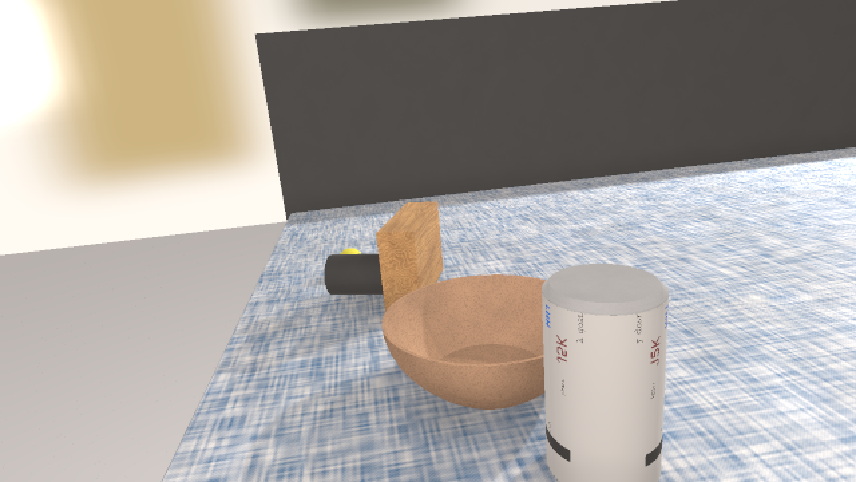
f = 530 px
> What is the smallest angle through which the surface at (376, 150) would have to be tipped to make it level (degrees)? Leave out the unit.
90
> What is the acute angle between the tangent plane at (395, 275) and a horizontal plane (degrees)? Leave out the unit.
90
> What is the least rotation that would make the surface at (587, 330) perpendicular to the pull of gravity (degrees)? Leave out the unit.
90
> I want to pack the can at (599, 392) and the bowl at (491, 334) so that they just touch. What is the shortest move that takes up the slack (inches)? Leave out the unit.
0.4
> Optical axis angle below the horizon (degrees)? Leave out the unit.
17
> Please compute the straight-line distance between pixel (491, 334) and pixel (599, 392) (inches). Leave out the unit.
8.2
